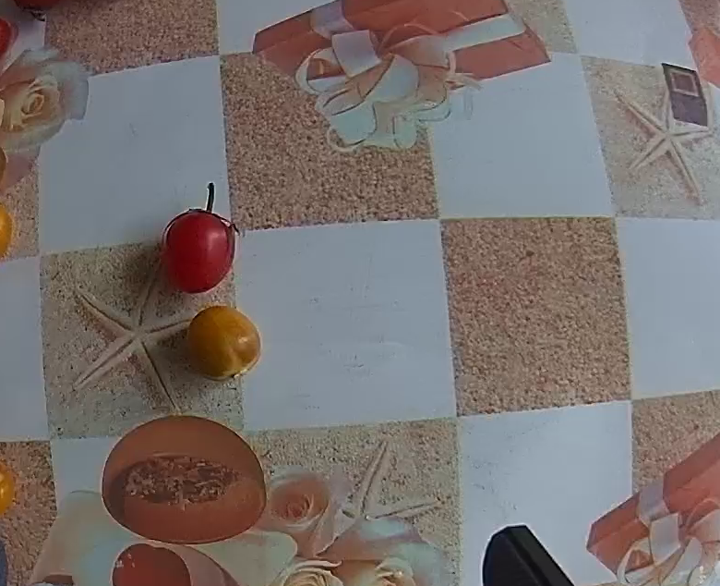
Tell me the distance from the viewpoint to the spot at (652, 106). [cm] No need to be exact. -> 19 centimeters.
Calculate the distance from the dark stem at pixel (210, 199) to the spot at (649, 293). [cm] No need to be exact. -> 15 centimeters.
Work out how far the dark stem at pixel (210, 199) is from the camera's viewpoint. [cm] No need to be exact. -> 16 centimeters.
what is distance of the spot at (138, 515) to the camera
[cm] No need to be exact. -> 16 centimeters.
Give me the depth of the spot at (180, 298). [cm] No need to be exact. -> 17 centimeters.
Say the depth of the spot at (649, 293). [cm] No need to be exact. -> 18 centimeters.
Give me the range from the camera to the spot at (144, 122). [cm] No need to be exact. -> 17 centimeters.
